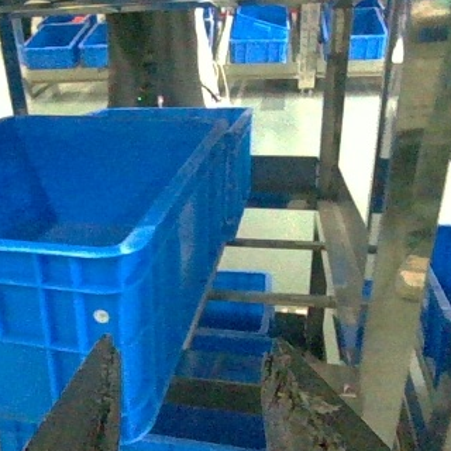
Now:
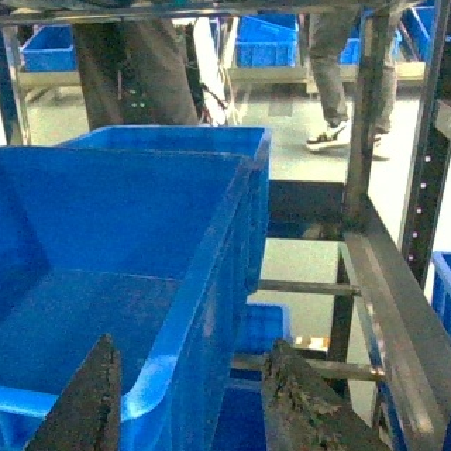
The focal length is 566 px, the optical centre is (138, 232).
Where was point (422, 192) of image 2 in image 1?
[384, 163]
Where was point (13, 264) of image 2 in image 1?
[25, 217]
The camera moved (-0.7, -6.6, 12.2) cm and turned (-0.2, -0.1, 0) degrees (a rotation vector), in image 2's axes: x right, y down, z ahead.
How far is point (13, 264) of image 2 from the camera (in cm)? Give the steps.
In image 1: (25, 217)
Lens distortion: small
Corrected for the turn = (25, 217) rotated by (0.2, 0.1, 0) degrees = (26, 215)
Parallax in y = 215 - 264 = -49 px
Pixels from centre = 215 - 232 = -17 px
Depth = (focal length * move down - pixels from centre * move ahead) / parallax = (566 * (-6.6) - (-17) * 12.2) / (-49) = (-3735.6 - (-207.4)) / (-49) = -3528.2 / (-49) = 72.0 cm
